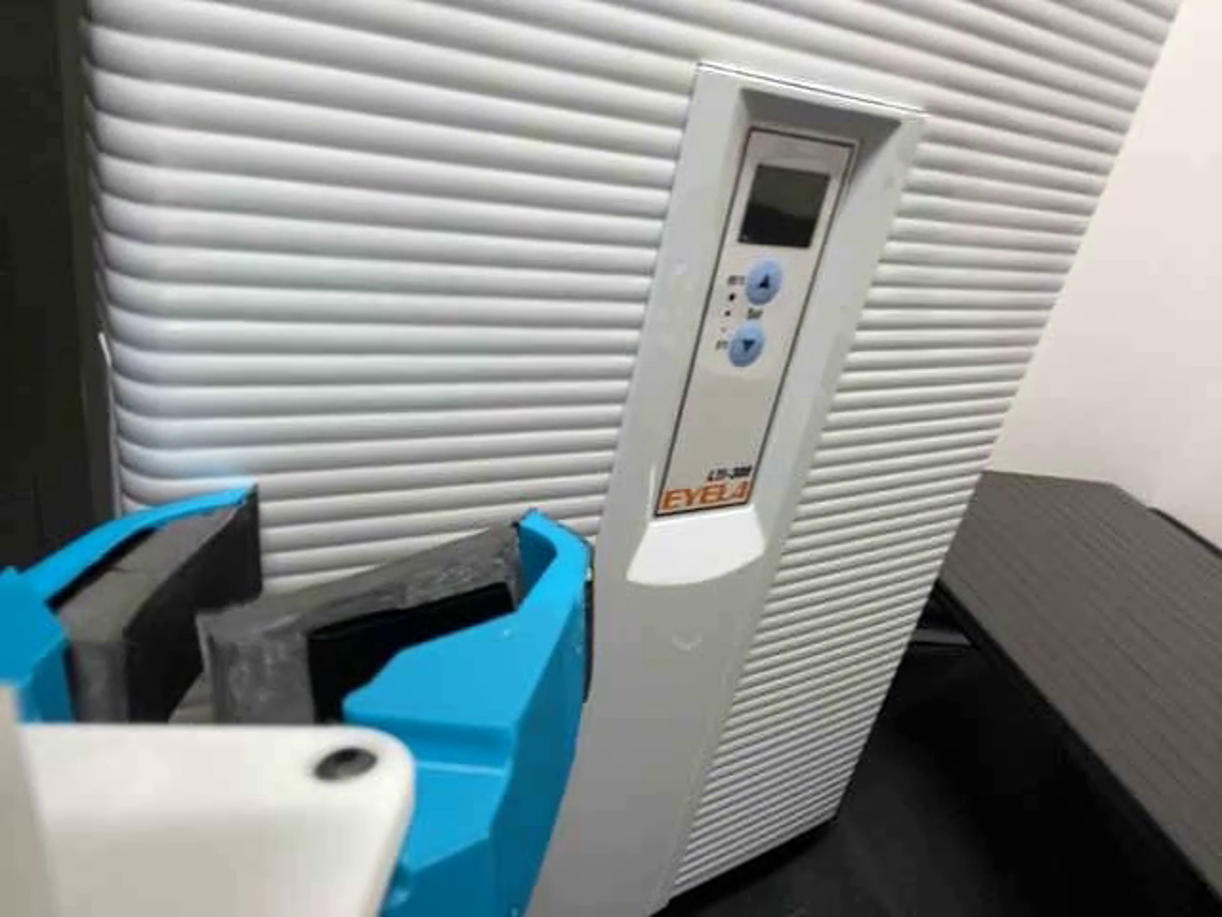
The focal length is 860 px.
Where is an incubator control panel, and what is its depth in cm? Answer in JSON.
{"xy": [711, 409], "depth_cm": 25.2}
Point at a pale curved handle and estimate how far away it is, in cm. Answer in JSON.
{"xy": [697, 547], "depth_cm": 27.6}
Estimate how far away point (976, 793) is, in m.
0.503
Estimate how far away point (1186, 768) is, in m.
0.346
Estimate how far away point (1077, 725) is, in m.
0.359
